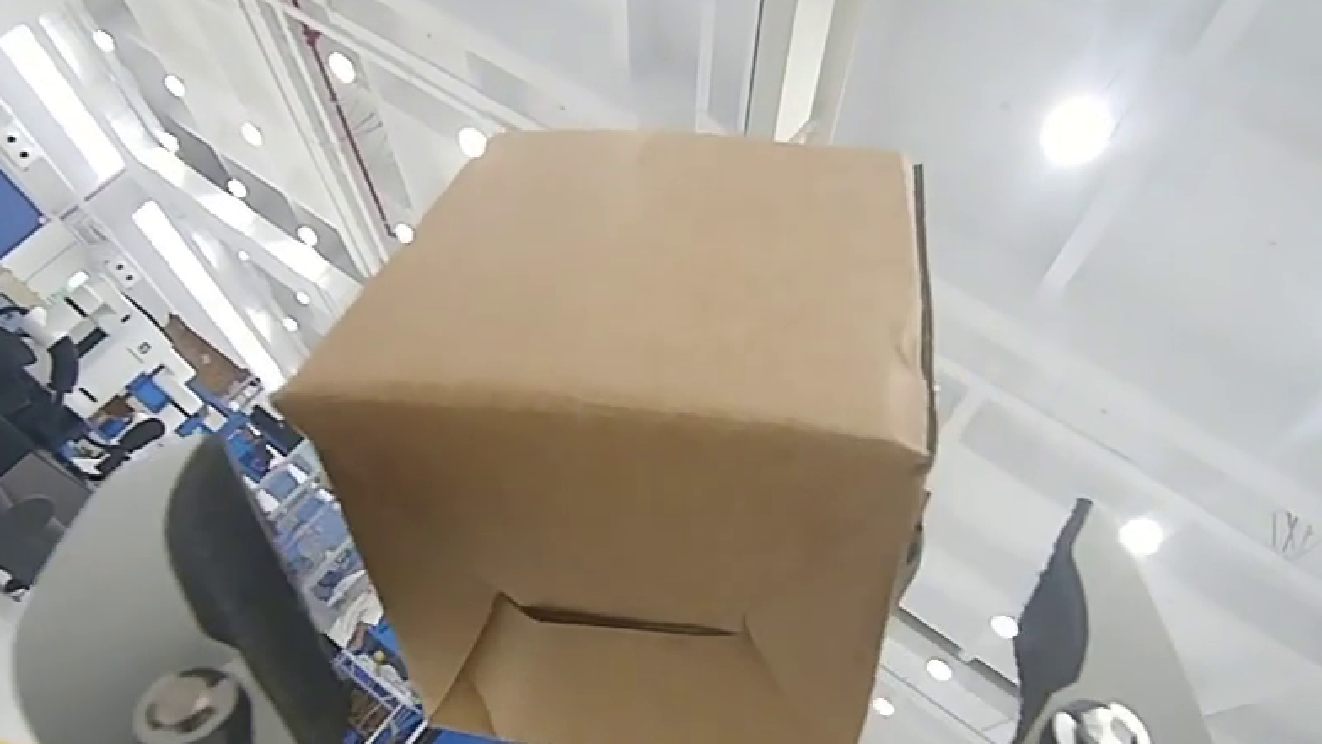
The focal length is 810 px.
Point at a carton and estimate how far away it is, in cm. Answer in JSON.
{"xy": [641, 415], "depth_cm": 8.9}
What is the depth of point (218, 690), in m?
0.079
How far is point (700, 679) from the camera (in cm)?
12.2
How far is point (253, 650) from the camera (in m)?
0.089
